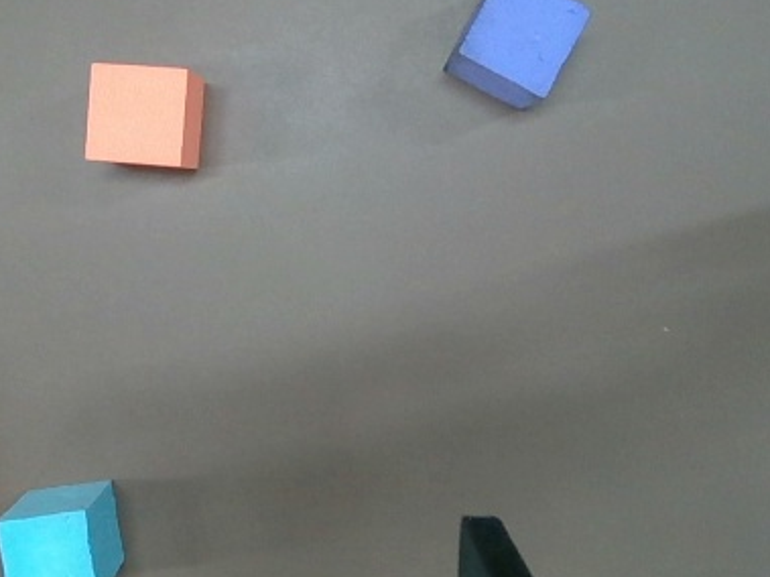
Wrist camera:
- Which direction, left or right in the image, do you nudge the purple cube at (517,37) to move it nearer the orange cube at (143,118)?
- left
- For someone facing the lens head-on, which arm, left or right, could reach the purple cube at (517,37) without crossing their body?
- left
